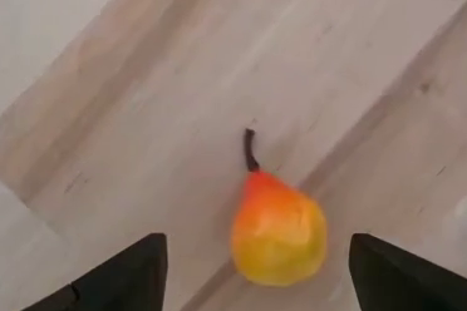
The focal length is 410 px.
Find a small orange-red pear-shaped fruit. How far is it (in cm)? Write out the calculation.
Position in the image: (280, 223)
Edges: (240, 205), (322, 215)
Size in the image = √((322 - 240)² + (215 - 205)²) = 83 px
Physical size ≈ 2.4 cm
Depth = focal length · physical size / size in the image = 410 · 2.4 / 83 = 11.9 cm
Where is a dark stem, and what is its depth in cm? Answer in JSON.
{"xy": [252, 166], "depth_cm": 14.2}
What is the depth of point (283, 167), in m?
0.14
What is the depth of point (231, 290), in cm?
14.3
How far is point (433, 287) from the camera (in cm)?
7.2
